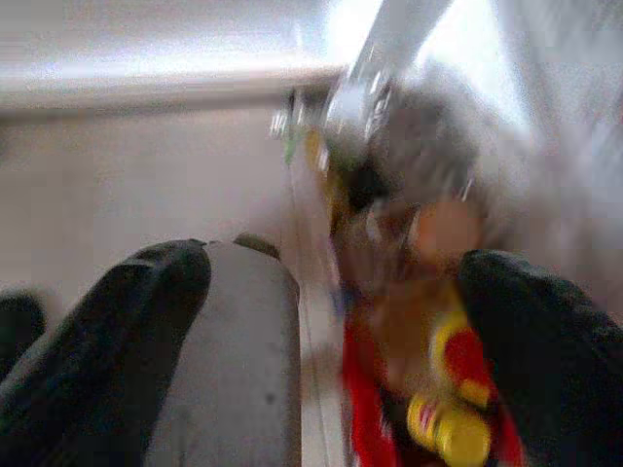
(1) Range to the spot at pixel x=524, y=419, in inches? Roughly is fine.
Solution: 3in
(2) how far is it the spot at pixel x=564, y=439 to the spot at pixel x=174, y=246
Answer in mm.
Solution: 83mm
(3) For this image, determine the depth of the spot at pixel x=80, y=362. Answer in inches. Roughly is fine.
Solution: 2in
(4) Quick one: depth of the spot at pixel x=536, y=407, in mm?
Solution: 72mm
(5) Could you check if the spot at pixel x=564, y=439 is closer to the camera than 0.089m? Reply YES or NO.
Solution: YES
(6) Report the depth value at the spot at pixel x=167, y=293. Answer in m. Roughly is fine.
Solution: 0.08m
